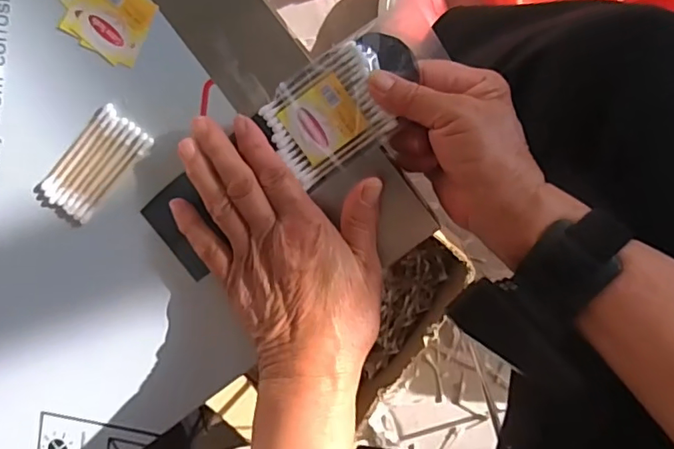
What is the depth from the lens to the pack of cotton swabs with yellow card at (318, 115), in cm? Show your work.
Opposite edges: (267, 129), (374, 56)
True size parallel to the image plane ≈ 7.8 cm
Size in pixels = √((374 - 267)² + (129 - 56)²) = 130 px
Focal length ≈ 530 px
Depth = focal length · true size / size in pixels = 530 · 7.8 / 130 = 31.8 cm
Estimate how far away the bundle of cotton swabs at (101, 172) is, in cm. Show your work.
Opposite edges: (131, 120), (56, 211)
True size parallel to the image plane ≈ 7.7 cm
Size in pixels = √((131 - 56)² + (211 - 120)²) = 118 px
Depth = focal length · true size / size in pixels = 530 · 7.7 / 118 = 34.6 cm
